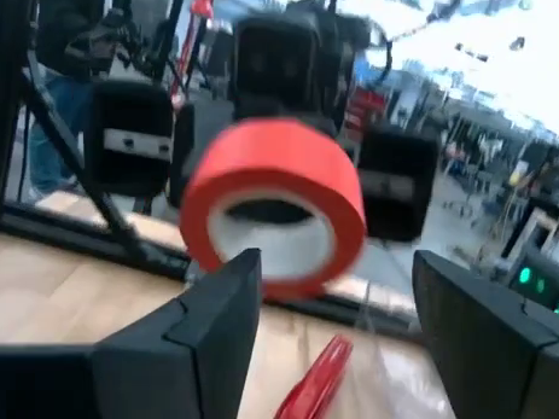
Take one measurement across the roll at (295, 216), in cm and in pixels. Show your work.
Actual span ≈ 6.3 cm
Endpoints: (198, 168), (360, 249)
Span in the image = sqrt((360 - 198)^2 + (249 - 168)^2) = 181 px
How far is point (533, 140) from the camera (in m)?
4.16
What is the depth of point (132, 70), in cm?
191.3
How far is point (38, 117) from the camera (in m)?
0.52
